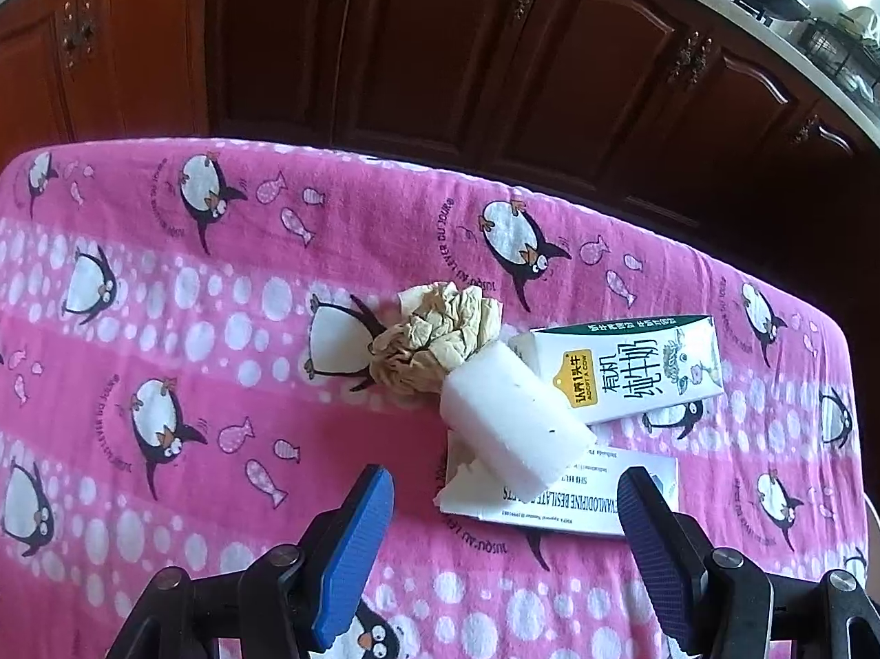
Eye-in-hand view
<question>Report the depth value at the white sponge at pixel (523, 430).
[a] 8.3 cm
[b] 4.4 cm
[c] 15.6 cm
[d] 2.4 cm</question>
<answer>[c]</answer>
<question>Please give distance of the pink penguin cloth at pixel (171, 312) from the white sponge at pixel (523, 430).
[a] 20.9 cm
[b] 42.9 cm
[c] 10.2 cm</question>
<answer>[a]</answer>
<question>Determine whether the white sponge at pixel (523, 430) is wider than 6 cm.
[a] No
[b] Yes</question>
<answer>[a]</answer>
